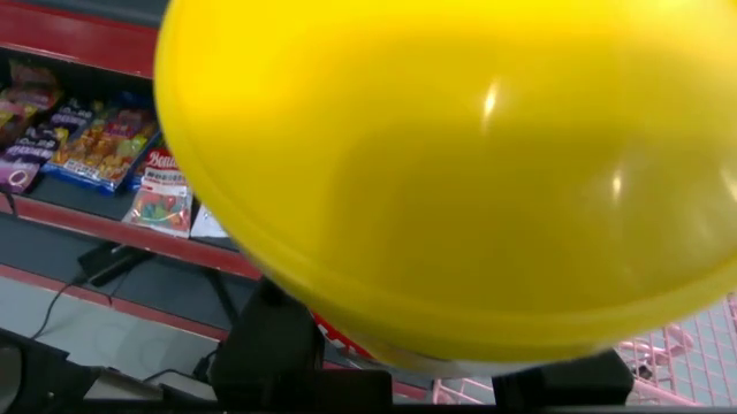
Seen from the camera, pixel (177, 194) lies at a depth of 690 mm.
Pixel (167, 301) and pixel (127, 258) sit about 177 mm from each other.
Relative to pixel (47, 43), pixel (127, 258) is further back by 733 mm.
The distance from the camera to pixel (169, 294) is 1038 mm.
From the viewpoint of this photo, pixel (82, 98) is 847 mm away.
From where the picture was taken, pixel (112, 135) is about 760 mm away.
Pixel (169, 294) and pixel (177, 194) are 476 mm apart.
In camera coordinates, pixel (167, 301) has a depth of 1030 mm.
